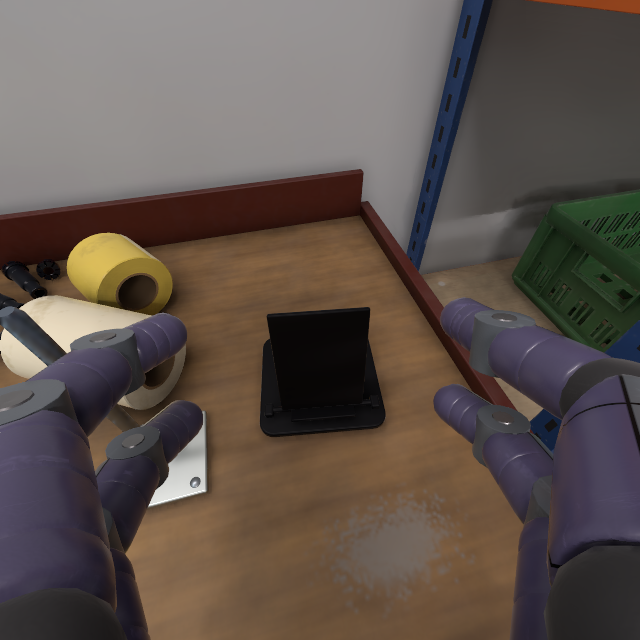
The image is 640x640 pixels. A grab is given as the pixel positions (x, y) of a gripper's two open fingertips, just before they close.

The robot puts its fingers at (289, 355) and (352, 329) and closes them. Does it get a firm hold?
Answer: No

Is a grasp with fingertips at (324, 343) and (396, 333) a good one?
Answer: No

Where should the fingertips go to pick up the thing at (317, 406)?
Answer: [[261, 345], [374, 329]]

